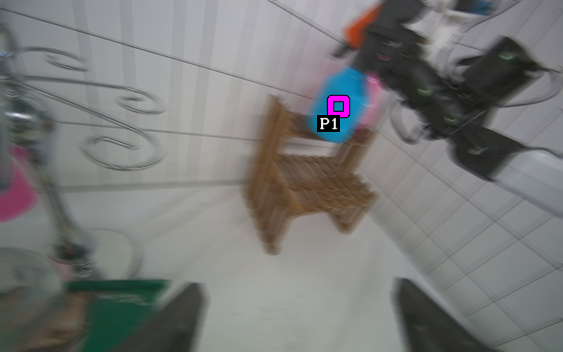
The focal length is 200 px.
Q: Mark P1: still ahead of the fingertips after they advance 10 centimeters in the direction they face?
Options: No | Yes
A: Yes
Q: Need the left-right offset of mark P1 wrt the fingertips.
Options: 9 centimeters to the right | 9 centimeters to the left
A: 9 centimeters to the right
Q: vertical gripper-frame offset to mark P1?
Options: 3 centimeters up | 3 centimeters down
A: 3 centimeters up
